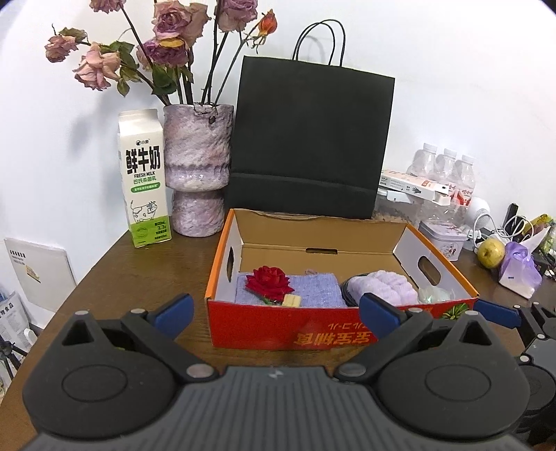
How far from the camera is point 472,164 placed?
479 millimetres

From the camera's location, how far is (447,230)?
46.5 centimetres

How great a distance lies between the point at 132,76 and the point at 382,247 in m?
0.530

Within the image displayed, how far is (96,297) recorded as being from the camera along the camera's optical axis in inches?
11.34

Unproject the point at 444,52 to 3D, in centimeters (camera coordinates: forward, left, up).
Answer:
(39.3, -38.6, 41.4)

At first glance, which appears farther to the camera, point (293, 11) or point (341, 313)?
point (293, 11)

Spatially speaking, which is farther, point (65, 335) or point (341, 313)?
point (341, 313)

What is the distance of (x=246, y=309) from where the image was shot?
0.223 m

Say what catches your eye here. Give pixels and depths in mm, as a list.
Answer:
- cardboard box [313, 328]: 240 mm

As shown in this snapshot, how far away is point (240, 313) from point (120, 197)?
0.500 meters

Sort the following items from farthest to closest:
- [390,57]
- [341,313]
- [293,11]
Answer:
1. [390,57]
2. [293,11]
3. [341,313]

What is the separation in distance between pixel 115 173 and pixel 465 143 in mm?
854

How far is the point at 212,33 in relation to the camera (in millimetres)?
395

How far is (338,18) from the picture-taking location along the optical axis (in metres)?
0.383

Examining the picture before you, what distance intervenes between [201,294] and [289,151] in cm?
25.9

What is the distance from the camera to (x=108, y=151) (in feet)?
1.629

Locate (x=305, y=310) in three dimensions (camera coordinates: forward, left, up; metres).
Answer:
(0.226, -0.026, -0.071)

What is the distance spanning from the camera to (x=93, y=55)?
0.218 m
